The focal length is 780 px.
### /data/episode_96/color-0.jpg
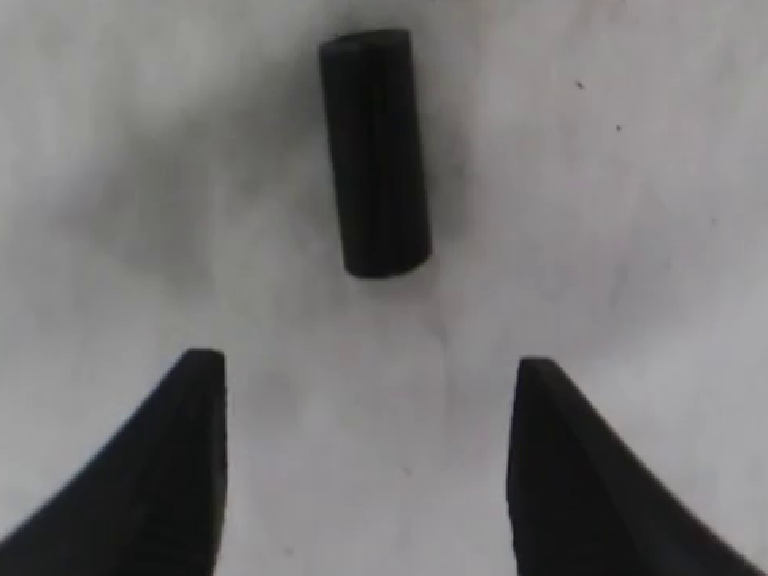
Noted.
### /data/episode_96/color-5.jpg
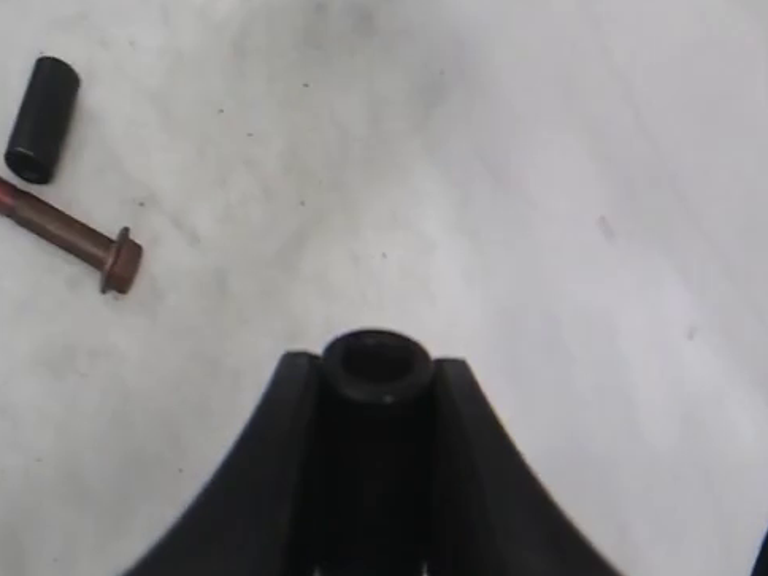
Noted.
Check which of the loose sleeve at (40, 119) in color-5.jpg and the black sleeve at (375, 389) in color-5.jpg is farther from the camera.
loose sleeve
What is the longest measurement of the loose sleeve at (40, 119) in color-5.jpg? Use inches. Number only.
1.7
